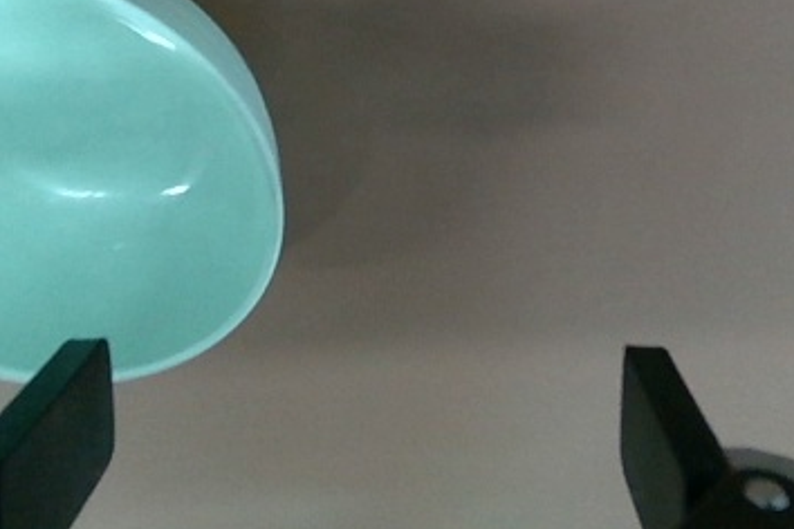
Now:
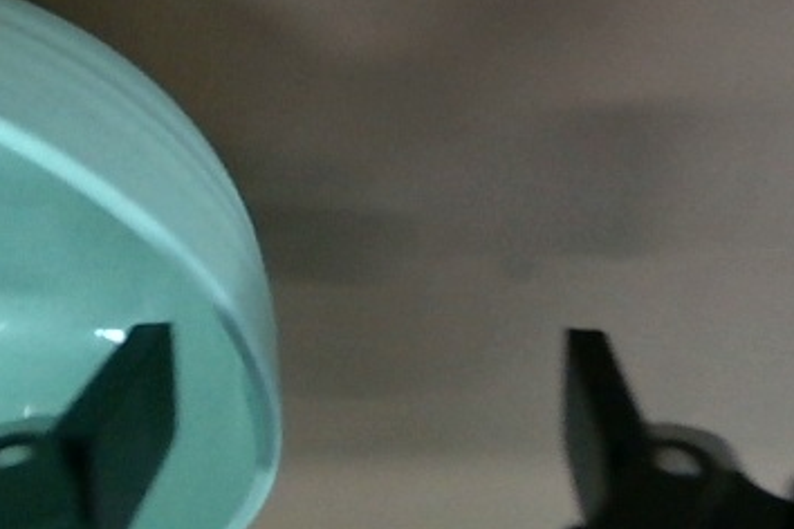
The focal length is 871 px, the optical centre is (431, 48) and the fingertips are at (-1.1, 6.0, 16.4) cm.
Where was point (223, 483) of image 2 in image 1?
[238, 275]
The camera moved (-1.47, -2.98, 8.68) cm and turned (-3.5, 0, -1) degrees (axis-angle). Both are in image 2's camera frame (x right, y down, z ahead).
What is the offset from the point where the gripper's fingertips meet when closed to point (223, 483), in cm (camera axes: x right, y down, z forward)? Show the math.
Match in image 1: (238, 275)
Lens distortion: small
With the camera's turn undone = (238, 275) rotated by (3.5, 0, 1) degrees = (237, 216)
Shift in y = 216 - 483 = -267 px
Pixels from centre = 216 - 48 = 168 px
Depth = (focal length × move down - pixels from centre × move ahead) / shift = (871 × (-2.98) - 168 × 8.68) / (-267) = (-2595.58 - 1458.24) / (-267) = -4053.82 / (-267) = 15.2 cm
Right of the camera = (x - centre x) × depth / focal length = (223 - 431) × 15.2 / 871 = -3.6 cm
Down from the camera = (y - centre y) × depth / focal length = (483 - 48) × 15.2 / 871 = 7.6 cm
Offset = (right, down, depth) - fingertips = (-3.6, 7.6, 15.2) - (-1.1, 6.0, 16.4) = (-2.5, 1.6, -1.2) cm
Between the fingers? maybe
